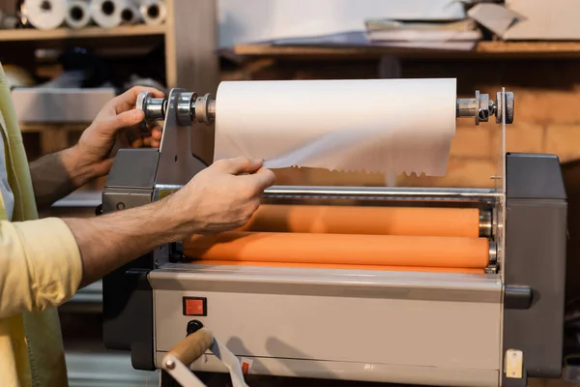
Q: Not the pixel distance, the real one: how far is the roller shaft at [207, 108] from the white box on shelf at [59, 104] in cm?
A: They're about 64 cm apart.
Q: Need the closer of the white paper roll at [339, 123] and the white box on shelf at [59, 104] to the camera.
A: Looks like the white paper roll.
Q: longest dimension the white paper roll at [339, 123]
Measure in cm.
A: Roughly 30 cm at its longest.
